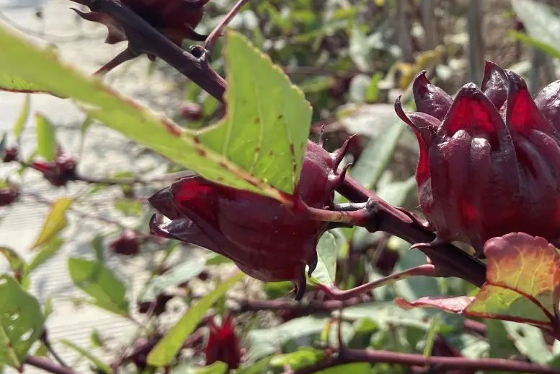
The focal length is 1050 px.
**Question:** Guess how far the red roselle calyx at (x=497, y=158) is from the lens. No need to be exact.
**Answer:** 10 inches

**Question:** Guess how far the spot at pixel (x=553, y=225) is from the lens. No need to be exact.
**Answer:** 10 inches

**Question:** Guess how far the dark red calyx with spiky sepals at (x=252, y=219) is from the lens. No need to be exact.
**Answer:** 10 inches

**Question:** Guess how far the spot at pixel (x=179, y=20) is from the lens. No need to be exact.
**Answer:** 12 inches

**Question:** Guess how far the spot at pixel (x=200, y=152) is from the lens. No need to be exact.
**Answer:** 9 inches

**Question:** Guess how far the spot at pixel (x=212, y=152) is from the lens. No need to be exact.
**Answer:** 9 inches

